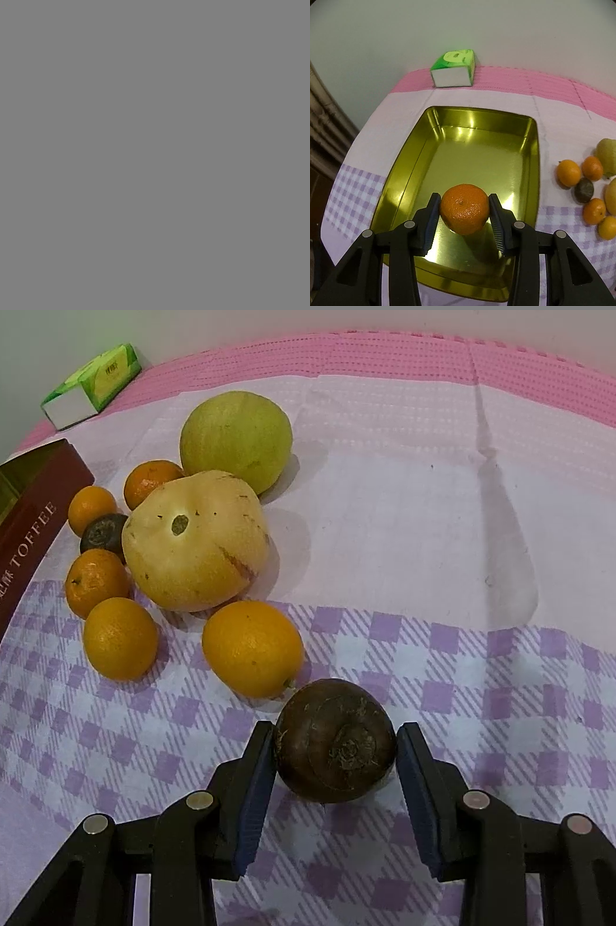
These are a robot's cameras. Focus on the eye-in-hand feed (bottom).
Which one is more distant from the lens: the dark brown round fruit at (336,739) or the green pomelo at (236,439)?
green pomelo
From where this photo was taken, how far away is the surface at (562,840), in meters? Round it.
0.05
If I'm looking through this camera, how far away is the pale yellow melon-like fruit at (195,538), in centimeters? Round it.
14
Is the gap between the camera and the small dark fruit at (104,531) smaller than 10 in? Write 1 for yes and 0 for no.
1
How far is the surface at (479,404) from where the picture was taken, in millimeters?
226
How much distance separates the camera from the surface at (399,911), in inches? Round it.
4
